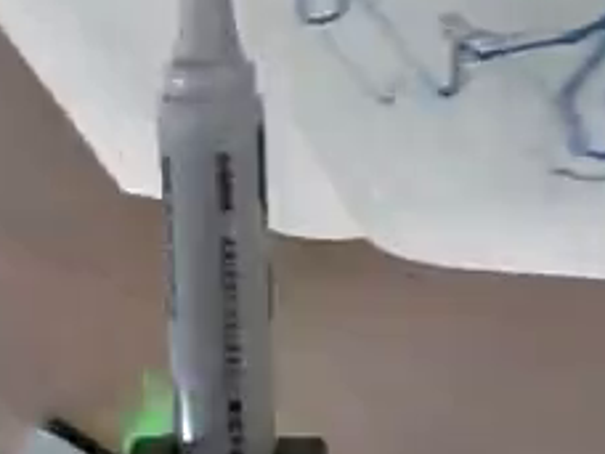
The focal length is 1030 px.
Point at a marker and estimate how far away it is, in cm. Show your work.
Pixel: (210, 107)
Endpoints: (171, 327), (266, 323)
Span in the image = √((266 − 171)² + (327 − 323)²) = 95 px
Actual span ≈ 1.3 cm
Depth = focal length × actual span / span in the image = 1030 × 1.3 / 95 = 14.1 cm
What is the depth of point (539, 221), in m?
0.292
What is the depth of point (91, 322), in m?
0.655
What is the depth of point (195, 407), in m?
0.139
